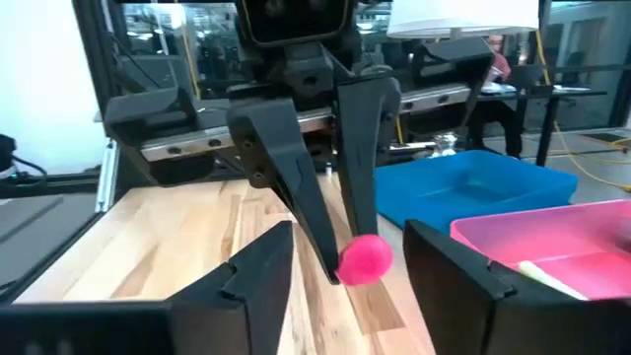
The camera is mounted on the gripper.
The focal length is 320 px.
Up or down, going by the wrist camera, to point the end effector at the pink rectangular plastic tray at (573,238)? Answer in a sentence.
Answer: Judging by the wrist camera, the tool tip reaches alignment with the pink rectangular plastic tray by moving down.
What is the projected distance from the fingertips to the pink rectangular plastic tray along the approach direction? Measure in inches. Answer in a sentence.
Answer: Along where the gripper points, the separation between its tips and the pink rectangular plastic tray is 9 inches.
how much to nudge the hand left or right for the pink rectangular plastic tray
Measure in inches. Answer in a sentence.
Answer: The sideways correction needed to align the end effector with the pink rectangular plastic tray is 12 inches to the right.
